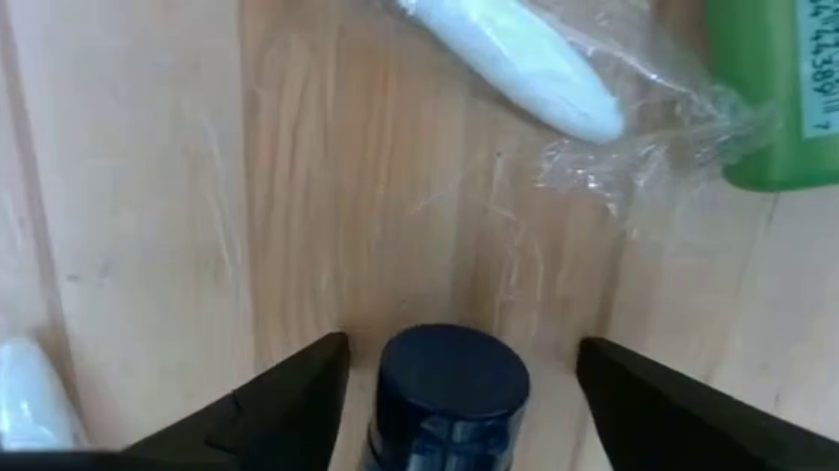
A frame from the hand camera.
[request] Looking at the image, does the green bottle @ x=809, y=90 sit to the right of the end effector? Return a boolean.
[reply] true
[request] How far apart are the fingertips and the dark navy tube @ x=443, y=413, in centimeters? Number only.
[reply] 3.4
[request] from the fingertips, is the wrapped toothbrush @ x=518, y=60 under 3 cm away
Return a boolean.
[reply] false
